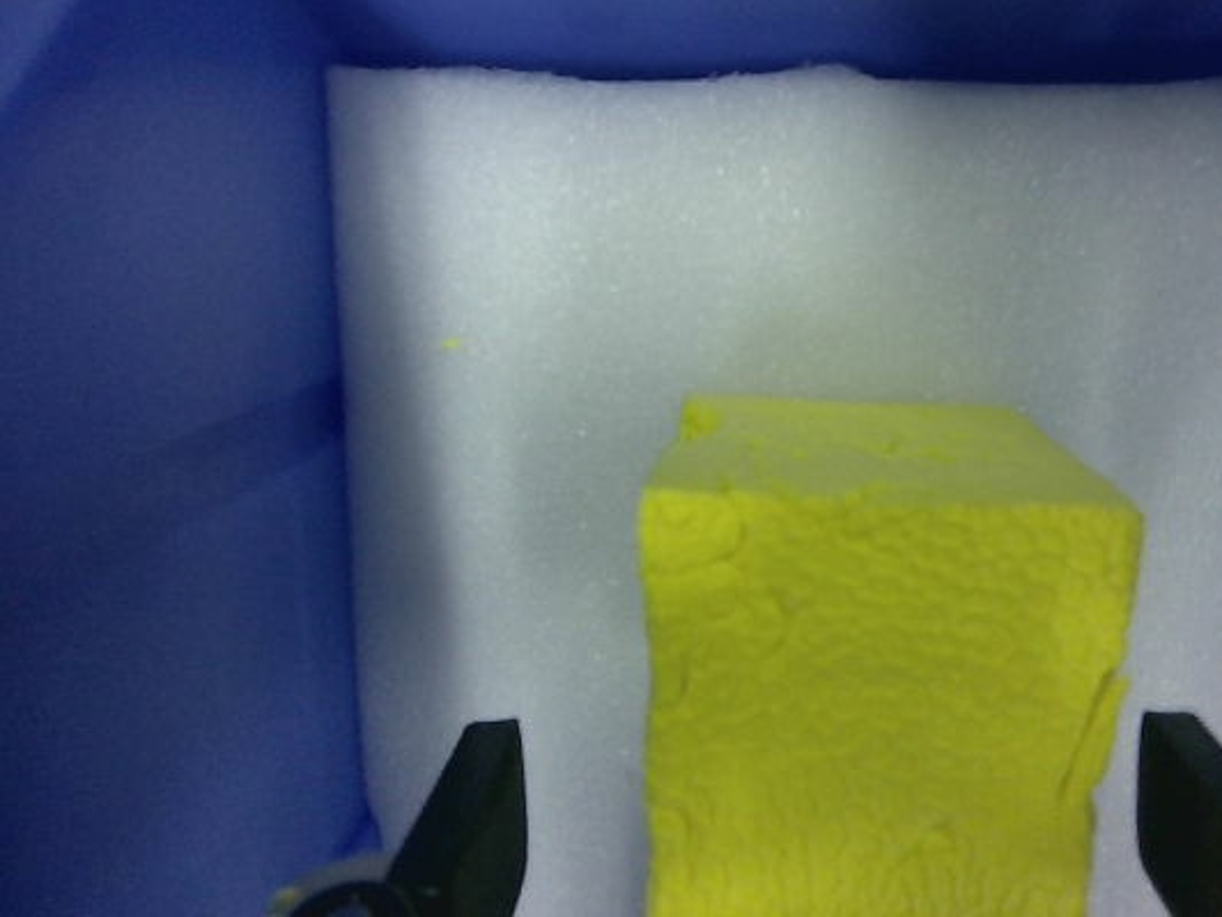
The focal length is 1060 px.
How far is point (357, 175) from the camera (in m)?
0.189
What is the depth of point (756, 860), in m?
0.143
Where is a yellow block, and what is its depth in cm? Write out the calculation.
Position in the image: (885, 667)
Edge pixels: (651, 657), (1124, 657)
Apparent span = 1124 − 651 = 473 px
Physical span ≈ 6.1 cm
Distance = focal length × physical span / apparent span = 1060 × 6.1 / 473 = 13.7 cm
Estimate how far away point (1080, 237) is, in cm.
18.9
